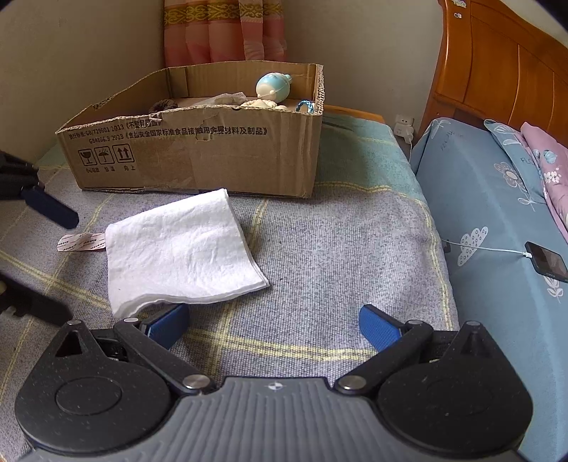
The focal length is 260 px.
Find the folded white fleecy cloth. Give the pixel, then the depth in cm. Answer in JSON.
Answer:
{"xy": [179, 250], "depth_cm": 16.4}

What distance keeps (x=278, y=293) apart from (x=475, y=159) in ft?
2.469

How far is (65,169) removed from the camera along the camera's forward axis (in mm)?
272

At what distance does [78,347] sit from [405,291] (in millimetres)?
182

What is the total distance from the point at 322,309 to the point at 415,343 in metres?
0.085

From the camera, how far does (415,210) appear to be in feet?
0.705

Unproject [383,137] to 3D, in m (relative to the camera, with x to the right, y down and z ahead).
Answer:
(0.150, -0.149, 0.326)

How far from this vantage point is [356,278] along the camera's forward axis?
17.2cm

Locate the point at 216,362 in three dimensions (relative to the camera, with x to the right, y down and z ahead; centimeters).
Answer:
(-3.4, 6.6, 13.5)

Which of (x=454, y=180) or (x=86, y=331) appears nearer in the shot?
(x=86, y=331)

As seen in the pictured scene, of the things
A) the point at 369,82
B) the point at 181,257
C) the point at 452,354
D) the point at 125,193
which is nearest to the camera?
the point at 452,354

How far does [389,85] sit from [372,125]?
32.89 inches

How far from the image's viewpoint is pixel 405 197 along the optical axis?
229mm

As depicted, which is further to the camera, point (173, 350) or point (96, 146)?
point (96, 146)

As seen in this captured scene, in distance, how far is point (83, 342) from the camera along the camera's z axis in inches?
2.55

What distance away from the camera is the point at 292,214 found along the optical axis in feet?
0.678

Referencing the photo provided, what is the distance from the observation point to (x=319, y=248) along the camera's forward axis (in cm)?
18.9

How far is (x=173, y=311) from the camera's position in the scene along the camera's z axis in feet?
0.391

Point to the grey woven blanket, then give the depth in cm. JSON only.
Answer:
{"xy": [337, 248], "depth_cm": 18.7}
